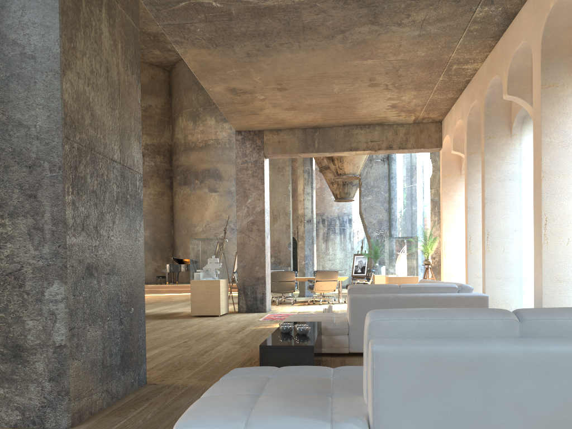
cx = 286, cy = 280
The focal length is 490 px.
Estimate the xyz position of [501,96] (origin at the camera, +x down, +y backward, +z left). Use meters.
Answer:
(-2.64, -7.04, -3.09)

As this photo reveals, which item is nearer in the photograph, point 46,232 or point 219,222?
point 46,232

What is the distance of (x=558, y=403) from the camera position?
1565 millimetres

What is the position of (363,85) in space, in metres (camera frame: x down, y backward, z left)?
(-3.15, -7.91, -1.26)

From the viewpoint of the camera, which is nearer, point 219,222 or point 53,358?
point 53,358

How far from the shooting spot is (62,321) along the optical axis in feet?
9.01

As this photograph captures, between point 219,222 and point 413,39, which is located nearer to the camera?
point 413,39

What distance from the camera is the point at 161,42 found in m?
22.8

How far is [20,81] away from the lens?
2743mm

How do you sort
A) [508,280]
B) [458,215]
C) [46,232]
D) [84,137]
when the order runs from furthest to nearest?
[458,215] > [508,280] > [84,137] > [46,232]

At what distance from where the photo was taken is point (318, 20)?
5.85 metres

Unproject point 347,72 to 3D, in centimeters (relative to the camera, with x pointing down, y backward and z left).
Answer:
(-314, -739, -93)

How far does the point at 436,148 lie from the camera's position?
9.97 meters

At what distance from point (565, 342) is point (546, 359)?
0.31ft

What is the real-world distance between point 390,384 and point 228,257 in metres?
22.9

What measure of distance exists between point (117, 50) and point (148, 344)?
11.5 ft

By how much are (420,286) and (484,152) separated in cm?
331

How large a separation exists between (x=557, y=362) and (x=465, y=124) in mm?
7483

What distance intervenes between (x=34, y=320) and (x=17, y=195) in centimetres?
71

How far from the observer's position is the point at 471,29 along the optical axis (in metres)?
6.13

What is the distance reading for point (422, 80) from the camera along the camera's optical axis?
306 inches

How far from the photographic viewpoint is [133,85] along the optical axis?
145 inches

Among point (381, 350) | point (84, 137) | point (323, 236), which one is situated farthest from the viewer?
point (323, 236)
